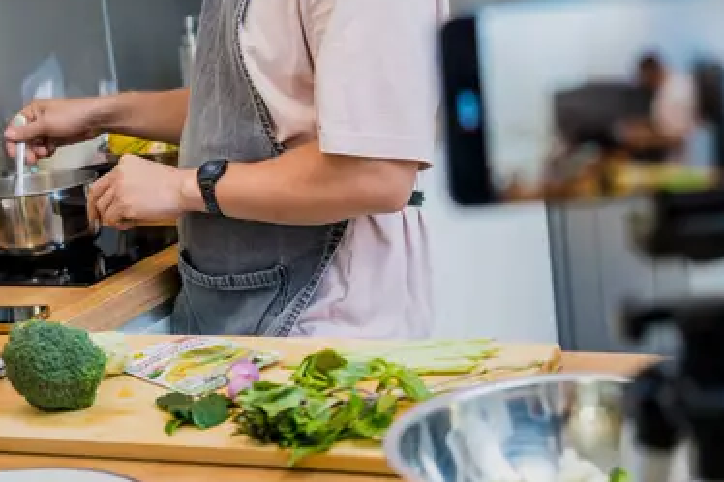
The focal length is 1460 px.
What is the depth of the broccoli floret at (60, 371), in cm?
138.4
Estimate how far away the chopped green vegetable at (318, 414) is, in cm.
127.5
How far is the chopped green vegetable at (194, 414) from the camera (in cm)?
132.8
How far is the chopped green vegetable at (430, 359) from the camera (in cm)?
140.2
